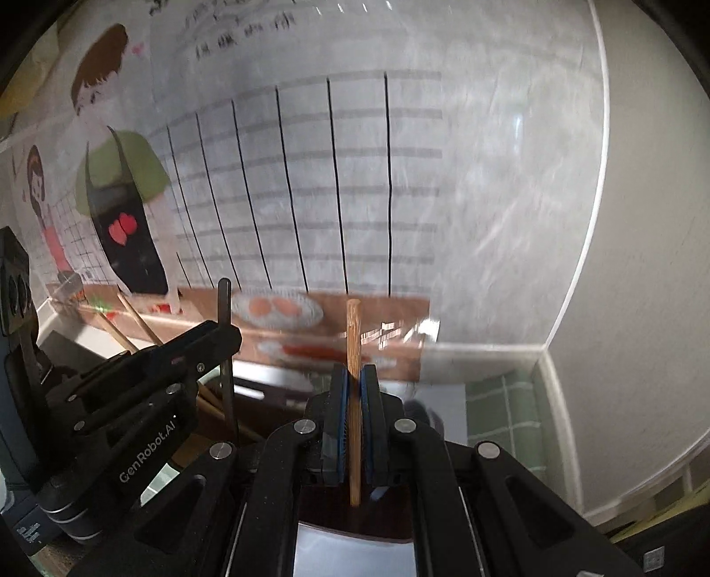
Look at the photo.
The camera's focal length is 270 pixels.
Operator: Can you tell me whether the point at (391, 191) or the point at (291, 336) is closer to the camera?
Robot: the point at (391, 191)
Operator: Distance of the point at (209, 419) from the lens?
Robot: roughly 179 mm
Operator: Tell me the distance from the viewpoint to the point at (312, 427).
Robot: roughly 75 mm
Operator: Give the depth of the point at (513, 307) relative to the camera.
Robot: roughly 235 mm
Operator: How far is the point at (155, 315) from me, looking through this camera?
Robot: roughly 354 mm
